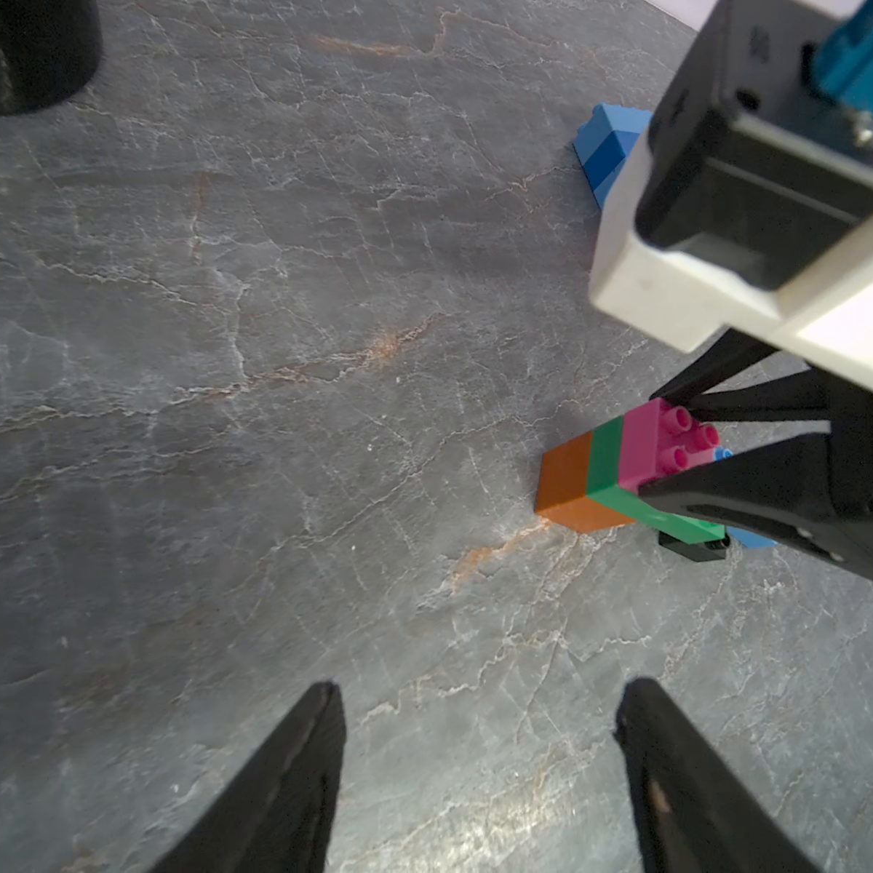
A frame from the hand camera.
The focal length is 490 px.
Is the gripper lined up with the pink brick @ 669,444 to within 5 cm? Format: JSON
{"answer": false}

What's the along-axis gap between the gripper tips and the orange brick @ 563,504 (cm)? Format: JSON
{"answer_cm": 12.5}

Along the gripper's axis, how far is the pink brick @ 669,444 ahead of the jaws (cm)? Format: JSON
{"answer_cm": 10.2}

